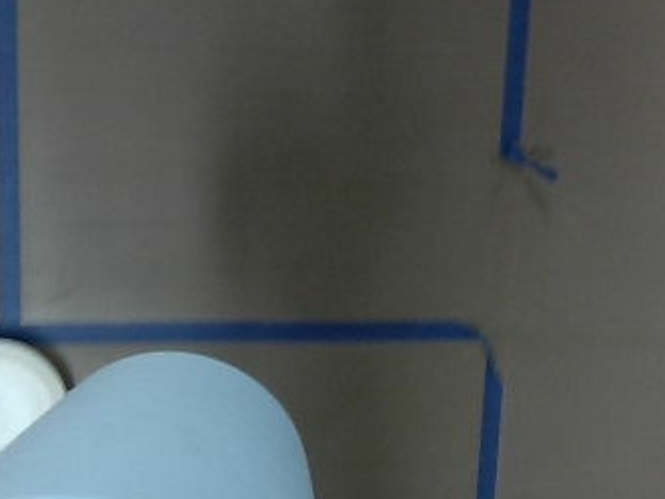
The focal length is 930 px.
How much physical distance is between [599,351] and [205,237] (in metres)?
0.21

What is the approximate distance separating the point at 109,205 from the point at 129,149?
0.03m

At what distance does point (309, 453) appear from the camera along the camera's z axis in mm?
463

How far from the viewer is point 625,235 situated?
18.90 inches

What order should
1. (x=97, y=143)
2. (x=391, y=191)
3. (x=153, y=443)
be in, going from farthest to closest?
(x=391, y=191) > (x=97, y=143) > (x=153, y=443)

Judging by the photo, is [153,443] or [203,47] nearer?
[153,443]

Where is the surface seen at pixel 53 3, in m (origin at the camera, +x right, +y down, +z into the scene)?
(-0.126, -0.111, 0.419)

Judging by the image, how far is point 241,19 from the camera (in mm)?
435

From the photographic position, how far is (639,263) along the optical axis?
483 mm

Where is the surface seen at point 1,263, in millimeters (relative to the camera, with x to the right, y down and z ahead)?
(-155, 6, 426)

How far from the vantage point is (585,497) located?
0.49m

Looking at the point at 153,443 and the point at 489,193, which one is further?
the point at 489,193

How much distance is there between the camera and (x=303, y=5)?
0.44 m

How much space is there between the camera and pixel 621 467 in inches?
19.46

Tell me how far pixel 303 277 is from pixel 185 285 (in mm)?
58

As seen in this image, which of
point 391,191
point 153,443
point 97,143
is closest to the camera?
point 153,443

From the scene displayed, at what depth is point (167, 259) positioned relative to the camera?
0.44 metres

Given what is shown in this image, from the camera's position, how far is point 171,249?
1.444ft

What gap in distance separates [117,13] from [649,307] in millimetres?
301

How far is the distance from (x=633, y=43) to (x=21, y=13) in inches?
11.47

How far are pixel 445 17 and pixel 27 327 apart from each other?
24.7 centimetres

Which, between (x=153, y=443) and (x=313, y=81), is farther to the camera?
(x=313, y=81)

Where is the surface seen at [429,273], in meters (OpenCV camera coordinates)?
(0.048, 0.012, 0.464)
